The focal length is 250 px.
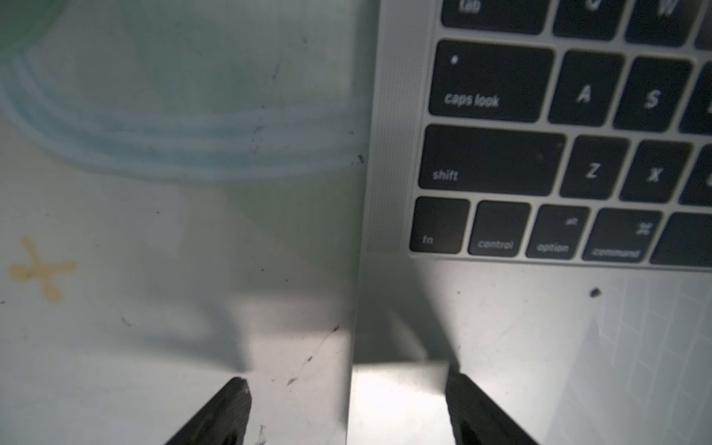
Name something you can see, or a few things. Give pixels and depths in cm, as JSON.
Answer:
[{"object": "worktop", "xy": [115, 327], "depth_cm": 9.4}]

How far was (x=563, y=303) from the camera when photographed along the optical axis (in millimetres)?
85

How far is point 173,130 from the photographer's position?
7.5 cm

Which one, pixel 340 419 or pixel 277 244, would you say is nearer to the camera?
pixel 277 244

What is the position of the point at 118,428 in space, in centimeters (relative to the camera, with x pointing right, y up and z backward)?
(-10.1, -7.8, -11.0)

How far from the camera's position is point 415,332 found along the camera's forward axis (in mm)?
89

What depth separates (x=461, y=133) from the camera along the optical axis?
0.221 feet

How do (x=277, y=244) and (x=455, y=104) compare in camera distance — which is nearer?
(x=455, y=104)

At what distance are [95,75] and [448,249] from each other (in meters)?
0.11

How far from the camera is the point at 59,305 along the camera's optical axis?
0.09 meters

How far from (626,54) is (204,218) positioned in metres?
0.12

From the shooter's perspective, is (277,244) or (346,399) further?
(346,399)

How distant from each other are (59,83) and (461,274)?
0.13 metres

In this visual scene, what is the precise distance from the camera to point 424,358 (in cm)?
9.2

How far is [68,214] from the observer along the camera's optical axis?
82 mm

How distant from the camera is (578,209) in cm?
7.4

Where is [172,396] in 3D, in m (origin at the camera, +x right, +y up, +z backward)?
(-0.074, -0.062, -0.104)

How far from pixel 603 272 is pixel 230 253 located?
0.406ft
